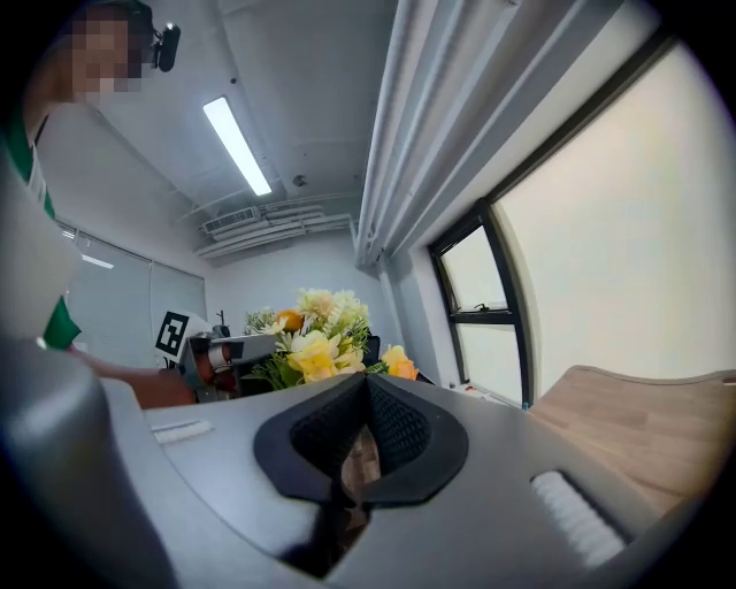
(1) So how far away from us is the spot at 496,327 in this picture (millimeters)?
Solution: I'd estimate 1273 mm.
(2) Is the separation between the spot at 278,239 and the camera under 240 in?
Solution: yes
